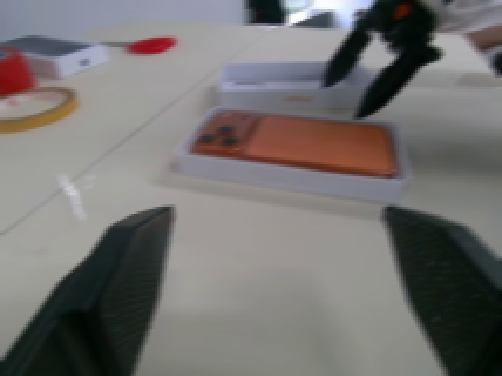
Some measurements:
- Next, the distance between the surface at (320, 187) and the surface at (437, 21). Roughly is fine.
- The distance of the surface at (320, 187) from the surface at (437, 21) is about 17cm.
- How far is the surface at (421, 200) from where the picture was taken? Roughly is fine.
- The camera is separated from the surface at (421, 200) by 23cm.
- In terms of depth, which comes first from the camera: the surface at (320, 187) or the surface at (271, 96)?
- In the comparison between the surface at (320, 187) and the surface at (271, 96), the closer to the camera is the surface at (320, 187).
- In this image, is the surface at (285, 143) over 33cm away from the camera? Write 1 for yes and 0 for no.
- 0
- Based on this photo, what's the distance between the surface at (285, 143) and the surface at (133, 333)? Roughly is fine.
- Taking depth into account, the surface at (285, 143) and the surface at (133, 333) are 20cm apart.
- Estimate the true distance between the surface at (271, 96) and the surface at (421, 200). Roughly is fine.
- The segment joining the surface at (271, 96) and the surface at (421, 200) has a length of 19cm.
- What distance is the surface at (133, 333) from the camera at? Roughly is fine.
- The surface at (133, 333) has a depth from the camera of 7cm.
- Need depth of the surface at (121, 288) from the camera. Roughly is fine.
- The estimated depth of the surface at (121, 288) from the camera is 6cm.
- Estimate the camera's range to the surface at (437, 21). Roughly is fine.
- The distance from the camera to the surface at (437, 21) is 25cm.
